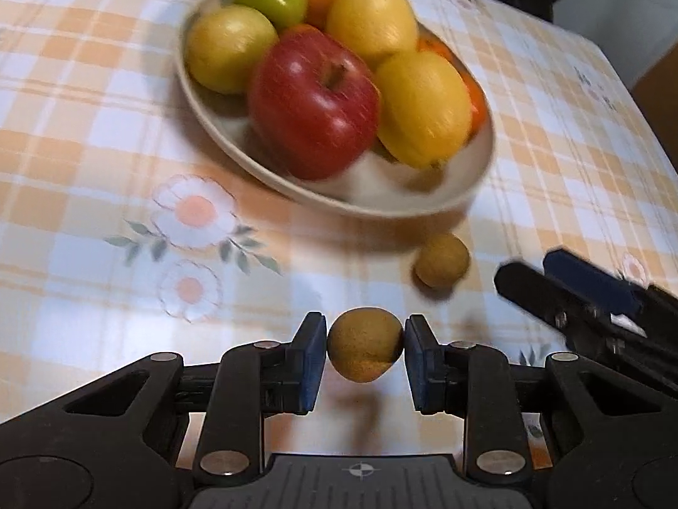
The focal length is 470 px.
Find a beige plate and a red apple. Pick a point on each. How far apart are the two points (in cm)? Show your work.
Beige plate: pixel (377, 186), depth ≈ 24.8 cm
Red apple: pixel (314, 95), depth ≈ 18.9 cm
Offset in the image plane ≈ 4.4 cm
Depth offset = 24.8 - 18.9 = 5.9 cm
Distance = sqrt(offset in the image plane^2 + depth offset^2) = sqrt(4.4^2 + 5.9^2) = 7.4 cm
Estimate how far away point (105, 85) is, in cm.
21.4
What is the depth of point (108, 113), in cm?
20.6
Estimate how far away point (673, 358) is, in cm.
14.4
